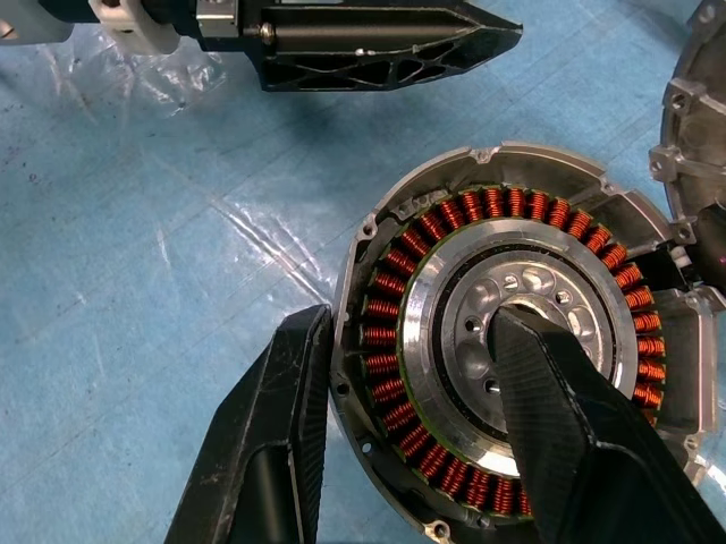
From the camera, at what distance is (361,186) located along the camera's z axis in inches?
6.28

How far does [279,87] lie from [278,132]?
0.160 feet

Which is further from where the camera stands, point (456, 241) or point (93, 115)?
point (93, 115)

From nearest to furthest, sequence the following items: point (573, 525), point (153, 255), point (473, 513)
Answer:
point (573, 525), point (473, 513), point (153, 255)

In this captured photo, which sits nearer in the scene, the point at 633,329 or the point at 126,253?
the point at 633,329

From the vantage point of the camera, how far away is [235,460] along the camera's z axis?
0.060m

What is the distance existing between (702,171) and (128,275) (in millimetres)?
174

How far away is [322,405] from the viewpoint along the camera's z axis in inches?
3.37

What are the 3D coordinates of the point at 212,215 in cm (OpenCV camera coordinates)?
(-5.4, -2.1, 16.5)

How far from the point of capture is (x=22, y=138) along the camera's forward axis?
0.618ft

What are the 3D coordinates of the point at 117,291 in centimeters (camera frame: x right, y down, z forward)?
(-8.7, 0.7, 16.1)

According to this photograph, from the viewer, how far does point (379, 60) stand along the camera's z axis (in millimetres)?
115

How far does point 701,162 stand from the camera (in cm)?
9.7

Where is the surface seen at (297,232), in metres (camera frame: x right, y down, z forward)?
(-0.021, -0.014, 0.158)

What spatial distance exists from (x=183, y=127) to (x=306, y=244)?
0.245ft

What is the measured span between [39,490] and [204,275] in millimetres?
87

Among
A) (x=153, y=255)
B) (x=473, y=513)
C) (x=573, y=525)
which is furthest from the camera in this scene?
(x=153, y=255)

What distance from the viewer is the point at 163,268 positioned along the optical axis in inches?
6.36

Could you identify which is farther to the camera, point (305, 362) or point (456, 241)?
point (456, 241)

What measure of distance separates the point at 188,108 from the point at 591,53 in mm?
156

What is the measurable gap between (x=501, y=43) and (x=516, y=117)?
0.044m

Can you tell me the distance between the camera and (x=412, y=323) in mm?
105

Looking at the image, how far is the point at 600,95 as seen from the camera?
157mm
